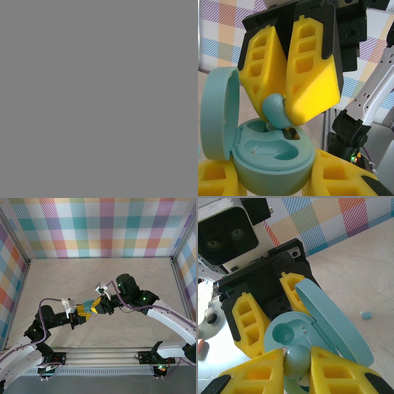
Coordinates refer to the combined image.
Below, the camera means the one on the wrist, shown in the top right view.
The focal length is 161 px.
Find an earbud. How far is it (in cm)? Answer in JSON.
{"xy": [276, 110], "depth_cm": 8.3}
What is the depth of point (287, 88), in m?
0.085
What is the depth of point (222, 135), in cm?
5.5
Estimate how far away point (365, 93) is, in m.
0.396
